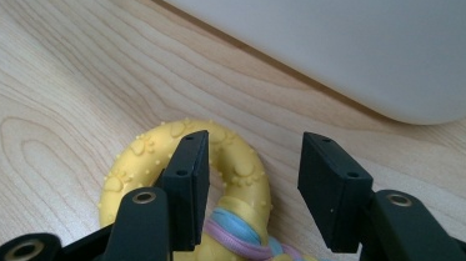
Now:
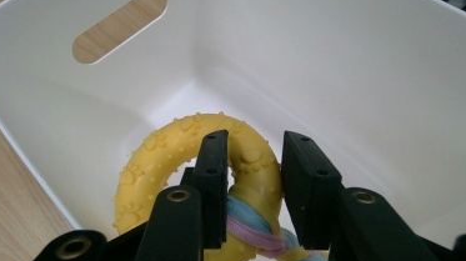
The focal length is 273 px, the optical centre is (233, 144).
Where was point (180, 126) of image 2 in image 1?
moved
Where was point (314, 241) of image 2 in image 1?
on the gripper
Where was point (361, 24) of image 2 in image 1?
out of view
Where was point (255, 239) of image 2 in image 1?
moved
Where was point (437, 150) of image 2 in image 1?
out of view
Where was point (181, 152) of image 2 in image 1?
moved
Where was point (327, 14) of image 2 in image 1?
out of view
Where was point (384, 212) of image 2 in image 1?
on the gripper
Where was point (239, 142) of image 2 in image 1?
moved
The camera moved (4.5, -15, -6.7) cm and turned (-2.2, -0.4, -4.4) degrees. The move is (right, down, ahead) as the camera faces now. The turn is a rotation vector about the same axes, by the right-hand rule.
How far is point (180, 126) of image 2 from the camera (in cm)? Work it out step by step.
In image 1: it moved, so can't triangulate
Depth: about 11.4 cm
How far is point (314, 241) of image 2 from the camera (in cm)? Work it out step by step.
In image 1: it moves with the camera, so can't triangulate
Depth: about 8.1 cm
